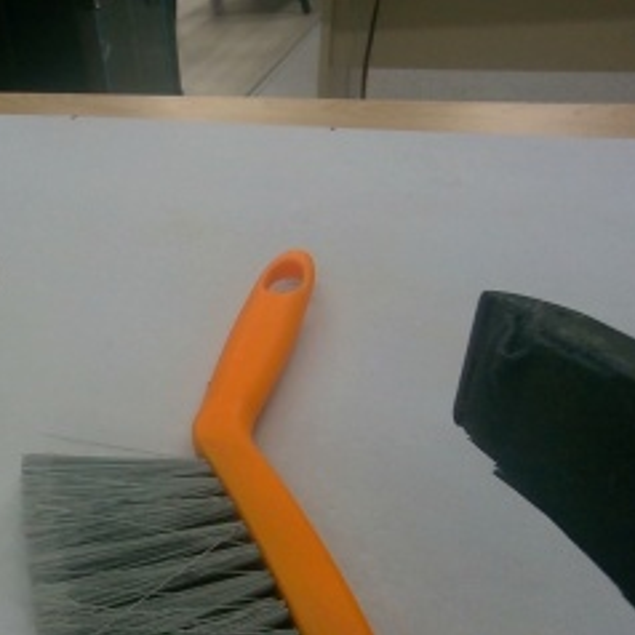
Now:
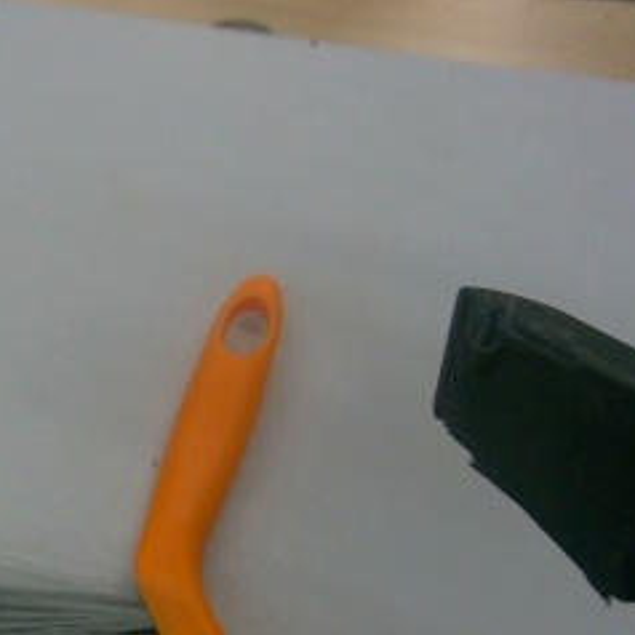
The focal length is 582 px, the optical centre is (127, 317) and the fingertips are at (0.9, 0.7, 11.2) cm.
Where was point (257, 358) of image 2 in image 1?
[296, 296]
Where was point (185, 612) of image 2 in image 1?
[240, 451]
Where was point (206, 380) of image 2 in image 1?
[252, 306]
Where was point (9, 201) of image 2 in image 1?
[84, 226]
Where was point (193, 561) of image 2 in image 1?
[246, 423]
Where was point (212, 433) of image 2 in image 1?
[258, 339]
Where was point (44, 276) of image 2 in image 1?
[111, 268]
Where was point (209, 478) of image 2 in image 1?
[258, 370]
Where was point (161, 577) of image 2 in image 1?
[217, 430]
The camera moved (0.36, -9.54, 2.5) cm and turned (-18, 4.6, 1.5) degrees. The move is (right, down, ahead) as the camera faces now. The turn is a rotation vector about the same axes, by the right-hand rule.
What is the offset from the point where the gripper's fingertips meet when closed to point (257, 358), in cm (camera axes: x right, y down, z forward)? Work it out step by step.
In image 1: (296, 296)
Lens distortion: small
Without the rotation = (296, 296) rotated by (18, -4.6, -1.5) degrees = (252, 103)
Parallax in y = 103 - 358 = -255 px
Pixels from centre = 103 - 317 = -214 px
Depth = (focal length · move down - pixels from centre · move ahead) / parallax = (582 · (-9.54) - (-214) · 2.5) / (-255) = (-5552.28 - (-535)) / (-255) = -5017.28 / (-255) = 19.7 cm
Right of the camera = (x - centre x) · depth / focal length = (257 - 127) · 19.7 / 582 = 4.4 cm
Down from the camera = (y - centre y) · depth / focal length = (358 - 317) · 19.7 / 582 = 1.4 cm
Offset = (right, down, depth) - fingertips = (4.4, 1.4, 19.7) - (0.9, 0.7, 11.2) = (3.5, 0.7, 8.5) cm
Between the fingers? no
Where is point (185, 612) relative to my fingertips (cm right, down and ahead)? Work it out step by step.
In image 1: (240, 451)
Lens distortion: small
Without the rotation = (240, 451) rotated by (18, -4.6, -1.5) degrees = (191, 263)
Parallax in y = 263 - 612 = -349 px
Pixels from centre = 263 - 317 = -54 px
Depth = (focal length · move down - pixels from centre · move ahead) / parallax = (582 · (-9.54) - (-54) · 2.5) / (-349) = (-5552.28 - (-135)) / (-349) = -5417.28 / (-349) = 15.5 cm
Right of the camera = (x - centre x) · depth / focal length = (185 - 127) · 15.5 / 582 = 1.5 cm
Down from the camera = (y - centre y) · depth / focal length = (612 - 317) · 15.5 / 582 = 7.9 cm
Offset = (right, down, depth) - fingertips = (1.5, 7.9, 15.5) - (0.9, 0.7, 11.2) = (0.6, 7.2, 4.3) cm
Between the fingers? no
